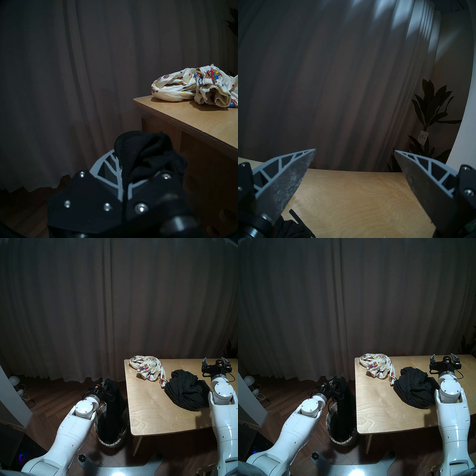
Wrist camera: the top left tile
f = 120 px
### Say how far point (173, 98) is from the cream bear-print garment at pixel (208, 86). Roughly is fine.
10 centimeters

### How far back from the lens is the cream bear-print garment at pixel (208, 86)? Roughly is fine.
21 centimeters

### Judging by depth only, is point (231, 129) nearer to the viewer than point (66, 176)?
yes

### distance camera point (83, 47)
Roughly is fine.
74 centimeters

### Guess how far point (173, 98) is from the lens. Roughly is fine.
30 centimeters

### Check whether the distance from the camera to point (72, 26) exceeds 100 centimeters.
no

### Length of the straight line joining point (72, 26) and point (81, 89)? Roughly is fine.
42 centimeters

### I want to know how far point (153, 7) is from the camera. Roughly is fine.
77 centimeters

